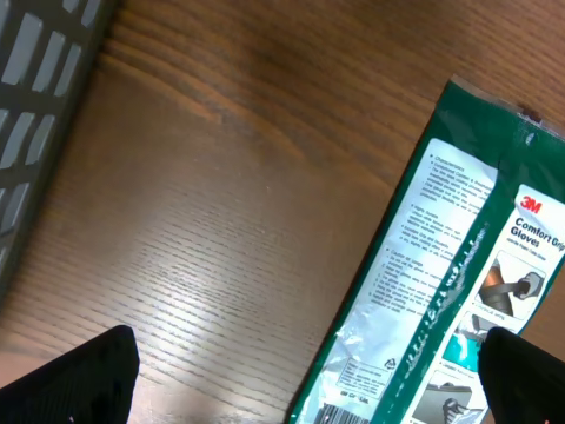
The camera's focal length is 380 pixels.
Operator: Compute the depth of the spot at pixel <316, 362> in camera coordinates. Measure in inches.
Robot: Approximately 10.5 in.
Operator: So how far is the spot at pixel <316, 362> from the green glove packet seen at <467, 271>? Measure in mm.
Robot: Approximately 122 mm.
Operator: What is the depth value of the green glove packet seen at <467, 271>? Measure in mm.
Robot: Approximately 249 mm.
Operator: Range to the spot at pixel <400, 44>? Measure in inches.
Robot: Approximately 9.6 in.
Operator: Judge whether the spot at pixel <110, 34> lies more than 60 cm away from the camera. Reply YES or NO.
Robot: NO.
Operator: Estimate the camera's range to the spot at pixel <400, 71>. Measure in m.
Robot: Approximately 0.245 m.
